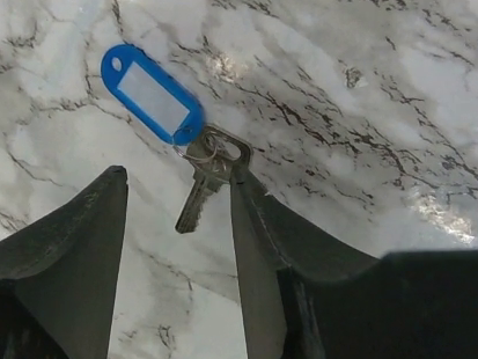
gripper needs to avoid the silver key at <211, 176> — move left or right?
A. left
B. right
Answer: A.
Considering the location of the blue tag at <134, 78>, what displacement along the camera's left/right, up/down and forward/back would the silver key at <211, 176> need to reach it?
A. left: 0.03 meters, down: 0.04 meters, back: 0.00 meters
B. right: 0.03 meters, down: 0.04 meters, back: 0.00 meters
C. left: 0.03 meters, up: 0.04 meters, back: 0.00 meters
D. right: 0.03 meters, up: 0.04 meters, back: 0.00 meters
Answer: C.
